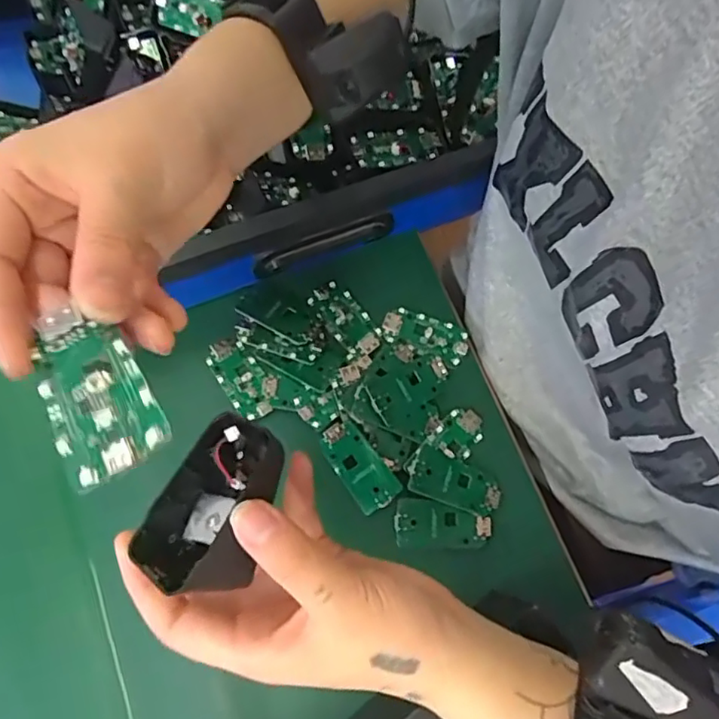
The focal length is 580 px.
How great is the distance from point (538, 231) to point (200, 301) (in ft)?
0.811

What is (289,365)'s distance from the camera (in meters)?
0.416

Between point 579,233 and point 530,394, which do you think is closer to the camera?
point 579,233

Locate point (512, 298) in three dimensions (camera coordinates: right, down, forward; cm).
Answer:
(10.5, -4.2, 40.2)

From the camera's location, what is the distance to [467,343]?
0.435 meters

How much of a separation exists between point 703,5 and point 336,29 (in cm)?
16.0

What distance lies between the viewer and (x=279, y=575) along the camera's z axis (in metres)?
0.215

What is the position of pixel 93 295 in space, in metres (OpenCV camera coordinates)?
(-0.085, -0.021, 0.186)

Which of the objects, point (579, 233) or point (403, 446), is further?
point (403, 446)

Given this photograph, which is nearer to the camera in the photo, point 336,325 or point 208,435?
point 208,435

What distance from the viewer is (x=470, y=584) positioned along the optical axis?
39.1cm

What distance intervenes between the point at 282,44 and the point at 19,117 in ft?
0.893

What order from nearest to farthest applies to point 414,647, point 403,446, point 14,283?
1. point 14,283
2. point 414,647
3. point 403,446

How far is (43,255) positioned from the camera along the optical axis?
0.217 m

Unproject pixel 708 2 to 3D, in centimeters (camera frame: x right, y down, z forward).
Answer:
(11.4, -11.6, 19.0)

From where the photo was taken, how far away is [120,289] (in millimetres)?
192

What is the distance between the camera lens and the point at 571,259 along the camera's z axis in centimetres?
28.6

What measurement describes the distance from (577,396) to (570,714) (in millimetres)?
205

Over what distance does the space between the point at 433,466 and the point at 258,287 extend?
0.184 meters

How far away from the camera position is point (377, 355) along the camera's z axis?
42.0cm

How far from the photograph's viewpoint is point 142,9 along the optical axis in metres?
0.464

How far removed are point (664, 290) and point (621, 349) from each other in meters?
0.036

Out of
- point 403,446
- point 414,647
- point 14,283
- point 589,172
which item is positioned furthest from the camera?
point 403,446
